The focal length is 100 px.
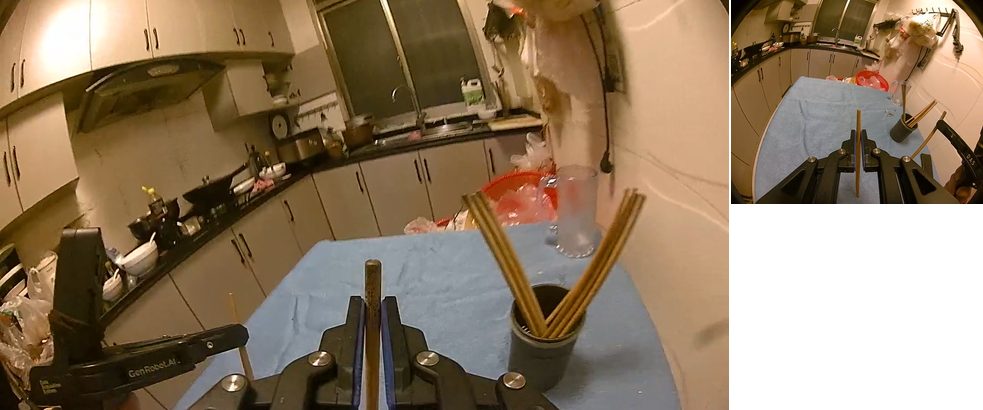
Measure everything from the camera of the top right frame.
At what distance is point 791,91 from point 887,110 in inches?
20.11

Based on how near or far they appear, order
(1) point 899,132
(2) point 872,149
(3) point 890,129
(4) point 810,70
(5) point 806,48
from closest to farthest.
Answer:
(2) point 872,149, (1) point 899,132, (3) point 890,129, (5) point 806,48, (4) point 810,70

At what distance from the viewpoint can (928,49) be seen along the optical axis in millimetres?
470

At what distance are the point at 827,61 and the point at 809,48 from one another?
375mm

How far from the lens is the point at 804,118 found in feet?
1.04

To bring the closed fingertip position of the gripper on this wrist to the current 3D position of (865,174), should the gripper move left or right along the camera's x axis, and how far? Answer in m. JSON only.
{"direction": "right", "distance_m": 0.026}

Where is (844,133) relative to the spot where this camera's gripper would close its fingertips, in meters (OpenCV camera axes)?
(-0.044, 0.055, 0.195)

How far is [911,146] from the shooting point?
35.6cm

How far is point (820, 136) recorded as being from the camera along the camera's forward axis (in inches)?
11.33

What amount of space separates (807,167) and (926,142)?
18.7 cm

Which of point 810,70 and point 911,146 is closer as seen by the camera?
point 911,146

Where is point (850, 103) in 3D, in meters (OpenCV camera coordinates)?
(-0.029, -0.019, 0.458)

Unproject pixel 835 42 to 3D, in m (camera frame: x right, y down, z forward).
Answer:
(-0.401, -1.200, 1.463)

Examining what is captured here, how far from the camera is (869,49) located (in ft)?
5.46

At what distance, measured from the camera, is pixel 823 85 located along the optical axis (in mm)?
509

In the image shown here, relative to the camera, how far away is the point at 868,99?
53.0cm

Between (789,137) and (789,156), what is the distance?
0.214 ft

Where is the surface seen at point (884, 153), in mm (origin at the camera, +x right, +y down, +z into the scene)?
(23, 39, 73)

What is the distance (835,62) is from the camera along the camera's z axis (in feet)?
4.47

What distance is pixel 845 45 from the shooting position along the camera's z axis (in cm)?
157.7

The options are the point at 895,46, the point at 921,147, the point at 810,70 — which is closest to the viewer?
the point at 921,147

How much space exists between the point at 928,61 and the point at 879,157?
0.77 meters

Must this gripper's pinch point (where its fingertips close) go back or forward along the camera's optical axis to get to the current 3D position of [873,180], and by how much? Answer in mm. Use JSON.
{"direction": "forward", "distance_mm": 91}

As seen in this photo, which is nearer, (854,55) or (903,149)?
(903,149)

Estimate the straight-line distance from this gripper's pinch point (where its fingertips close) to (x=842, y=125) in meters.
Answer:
0.23

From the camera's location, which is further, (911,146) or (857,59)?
(857,59)

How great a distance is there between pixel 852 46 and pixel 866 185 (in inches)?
79.47
